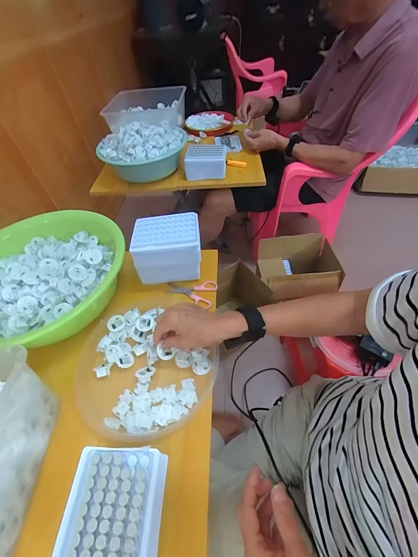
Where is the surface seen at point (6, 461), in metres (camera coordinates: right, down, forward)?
(-0.248, 0.224, 0.303)

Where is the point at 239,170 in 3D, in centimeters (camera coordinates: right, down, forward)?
(10.2, -36.2, 83.0)

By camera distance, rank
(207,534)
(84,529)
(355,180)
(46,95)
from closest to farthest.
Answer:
(84,529) < (207,534) < (46,95) < (355,180)

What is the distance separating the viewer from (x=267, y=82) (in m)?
1.427

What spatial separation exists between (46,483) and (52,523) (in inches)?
2.03

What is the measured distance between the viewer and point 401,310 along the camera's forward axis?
259 millimetres

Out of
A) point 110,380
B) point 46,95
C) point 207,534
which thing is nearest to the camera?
point 207,534

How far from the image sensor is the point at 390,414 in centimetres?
22.8

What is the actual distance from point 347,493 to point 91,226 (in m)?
0.632

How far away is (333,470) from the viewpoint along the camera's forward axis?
31.4 centimetres

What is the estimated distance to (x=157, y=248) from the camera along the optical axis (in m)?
0.454

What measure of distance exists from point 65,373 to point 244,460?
0.351 metres

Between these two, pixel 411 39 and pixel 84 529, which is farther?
pixel 411 39

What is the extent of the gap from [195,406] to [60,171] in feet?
3.574

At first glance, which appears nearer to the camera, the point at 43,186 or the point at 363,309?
the point at 363,309

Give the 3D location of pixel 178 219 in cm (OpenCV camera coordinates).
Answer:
(-6.1, -11.7, 49.2)

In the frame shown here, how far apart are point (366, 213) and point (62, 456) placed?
68.30 inches

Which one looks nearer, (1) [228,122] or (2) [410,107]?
(2) [410,107]

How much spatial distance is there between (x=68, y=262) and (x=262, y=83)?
155.0 centimetres

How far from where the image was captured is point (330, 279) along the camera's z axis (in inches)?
33.89

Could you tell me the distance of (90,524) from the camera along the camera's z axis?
0.267m

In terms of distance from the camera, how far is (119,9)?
1141mm

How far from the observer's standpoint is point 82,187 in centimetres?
115.4
